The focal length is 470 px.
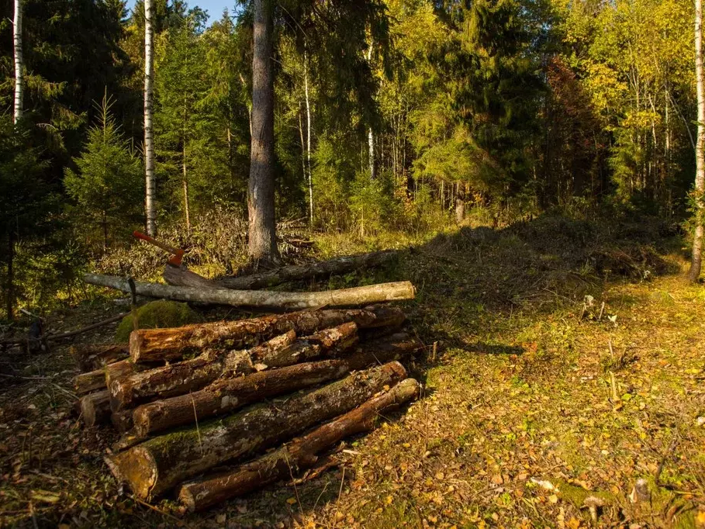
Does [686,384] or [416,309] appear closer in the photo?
[686,384]

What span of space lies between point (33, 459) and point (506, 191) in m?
16.5

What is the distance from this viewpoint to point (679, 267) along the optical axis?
11639 mm

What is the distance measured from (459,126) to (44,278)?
562 inches

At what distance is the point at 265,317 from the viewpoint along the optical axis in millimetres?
5255

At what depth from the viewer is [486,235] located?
567 inches

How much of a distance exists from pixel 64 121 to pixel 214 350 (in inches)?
652

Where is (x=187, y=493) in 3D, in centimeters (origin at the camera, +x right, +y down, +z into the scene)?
(-126, 175, 368)

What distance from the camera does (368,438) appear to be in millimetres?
4806

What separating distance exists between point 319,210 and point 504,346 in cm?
1280

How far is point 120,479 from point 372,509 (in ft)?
6.68

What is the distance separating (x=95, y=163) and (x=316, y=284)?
729 centimetres

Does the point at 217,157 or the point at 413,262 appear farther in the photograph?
the point at 217,157

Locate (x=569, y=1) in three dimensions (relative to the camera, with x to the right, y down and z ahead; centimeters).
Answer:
(1328, -1605, 2846)

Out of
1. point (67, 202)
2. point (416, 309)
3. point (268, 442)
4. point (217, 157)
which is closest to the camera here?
point (268, 442)

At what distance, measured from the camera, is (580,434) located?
4.65 meters

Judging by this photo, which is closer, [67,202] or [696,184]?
[696,184]

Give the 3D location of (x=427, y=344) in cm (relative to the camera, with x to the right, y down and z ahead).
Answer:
(109, 116, 678)

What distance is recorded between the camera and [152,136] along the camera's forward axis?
11.9 metres

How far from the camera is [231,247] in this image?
34.2ft

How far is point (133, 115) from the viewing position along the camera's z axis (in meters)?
22.8

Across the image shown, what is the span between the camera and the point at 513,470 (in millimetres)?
4302

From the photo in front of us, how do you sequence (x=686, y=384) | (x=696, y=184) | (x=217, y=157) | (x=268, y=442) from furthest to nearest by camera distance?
(x=217, y=157)
(x=696, y=184)
(x=686, y=384)
(x=268, y=442)
